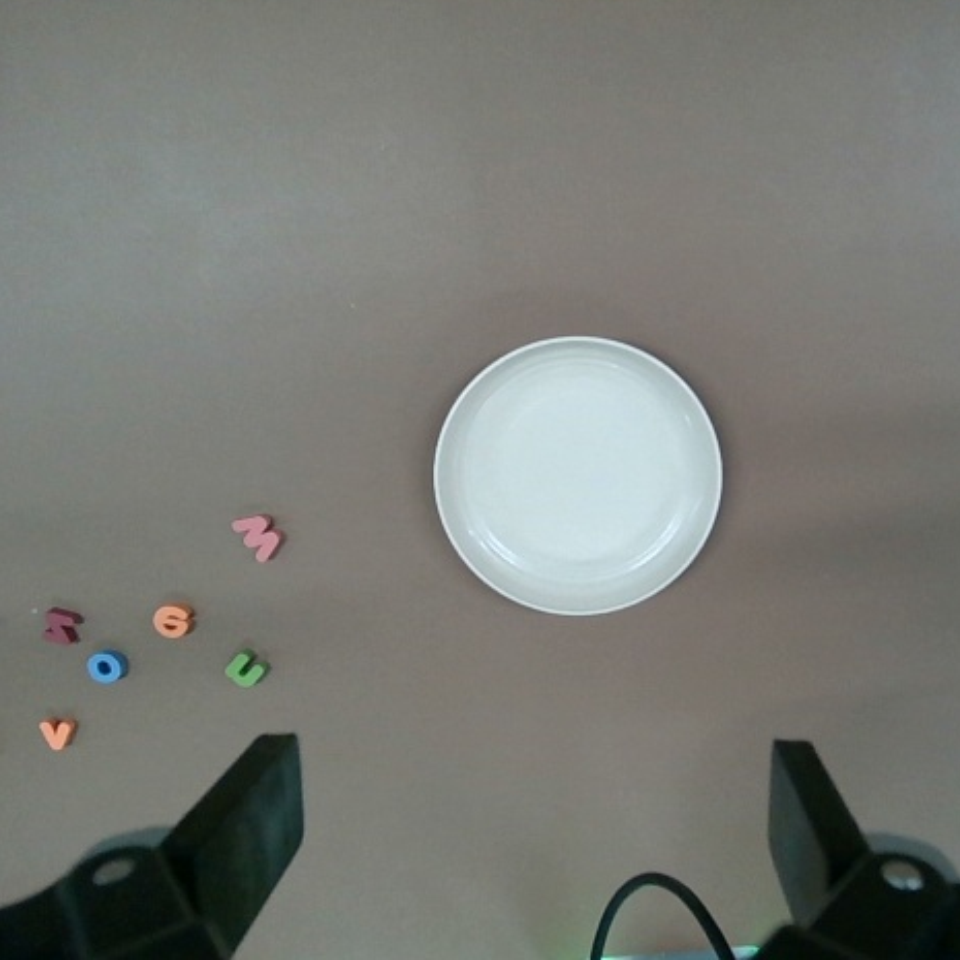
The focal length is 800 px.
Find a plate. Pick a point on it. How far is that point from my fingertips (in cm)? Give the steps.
Where the fingertips would meet: at (542, 758), depth ≈ 16.4 cm
Plate: at (579, 465), depth ≈ 57.1 cm
Forward = object depth - fingertip depth = 57.1 - 16.4 = 40.7 cm
Right of the fingertips ≈ -0.1 cm
Down from the fingertips ≈ -6.1 cm
Total distance = √(forward² + right² + down²) = √(40.7² + (-0.1)² + (-6.1)²) = 41.2 cm
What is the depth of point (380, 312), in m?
0.550
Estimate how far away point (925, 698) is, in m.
0.618
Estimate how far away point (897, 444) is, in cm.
57.2
